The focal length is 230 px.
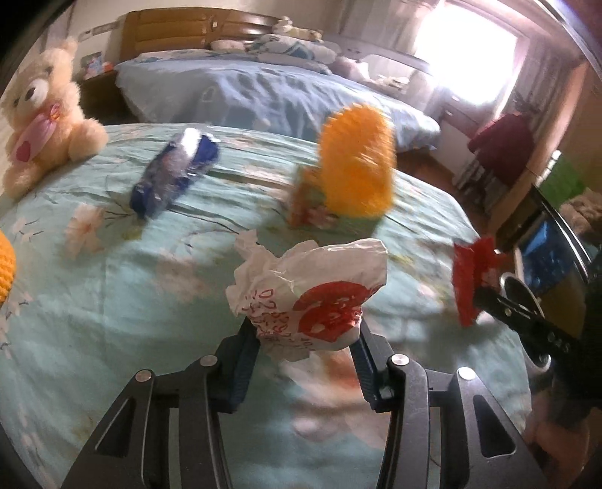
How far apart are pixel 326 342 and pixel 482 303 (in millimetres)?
148

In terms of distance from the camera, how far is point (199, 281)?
141 millimetres

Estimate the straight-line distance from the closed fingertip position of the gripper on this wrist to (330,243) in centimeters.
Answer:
8.4

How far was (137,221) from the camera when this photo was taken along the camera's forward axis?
155 millimetres

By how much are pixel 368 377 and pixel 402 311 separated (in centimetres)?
11.0

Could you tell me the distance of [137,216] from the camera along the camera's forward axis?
0.158 meters

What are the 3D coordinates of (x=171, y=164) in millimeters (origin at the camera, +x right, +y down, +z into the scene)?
(-109, -76, 156)

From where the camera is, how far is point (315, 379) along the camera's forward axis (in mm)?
122

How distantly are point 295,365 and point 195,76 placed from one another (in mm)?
550

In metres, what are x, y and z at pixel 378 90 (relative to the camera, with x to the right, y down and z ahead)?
(0.614, -1.409, 1.502)

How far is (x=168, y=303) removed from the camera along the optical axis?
12.6cm

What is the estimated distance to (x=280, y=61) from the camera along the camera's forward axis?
1.160m

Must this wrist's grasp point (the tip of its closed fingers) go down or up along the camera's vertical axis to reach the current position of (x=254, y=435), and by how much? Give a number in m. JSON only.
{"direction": "down", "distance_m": 0.058}

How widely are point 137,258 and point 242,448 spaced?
0.141 meters

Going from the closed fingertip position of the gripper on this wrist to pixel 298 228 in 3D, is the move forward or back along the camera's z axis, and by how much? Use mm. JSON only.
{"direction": "forward", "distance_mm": 67}

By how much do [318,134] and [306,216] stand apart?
0.390 metres

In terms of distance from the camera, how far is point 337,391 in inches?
4.74

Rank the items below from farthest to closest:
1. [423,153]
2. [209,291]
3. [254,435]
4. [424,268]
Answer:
[423,153], [424,268], [209,291], [254,435]

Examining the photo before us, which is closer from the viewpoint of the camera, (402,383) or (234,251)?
(402,383)

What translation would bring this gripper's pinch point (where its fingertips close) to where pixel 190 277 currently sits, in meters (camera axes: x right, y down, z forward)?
(-0.076, -0.022, 0.011)

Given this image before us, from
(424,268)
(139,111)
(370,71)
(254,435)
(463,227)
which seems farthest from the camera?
(370,71)

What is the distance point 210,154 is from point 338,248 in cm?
16.5

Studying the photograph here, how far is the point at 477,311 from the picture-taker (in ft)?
0.519

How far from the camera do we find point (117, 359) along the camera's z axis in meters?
0.093

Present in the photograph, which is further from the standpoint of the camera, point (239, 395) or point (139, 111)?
point (139, 111)

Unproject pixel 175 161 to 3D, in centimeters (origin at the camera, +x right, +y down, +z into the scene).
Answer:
(-10.6, -7.9, 15.8)

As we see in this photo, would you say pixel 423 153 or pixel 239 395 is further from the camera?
pixel 423 153
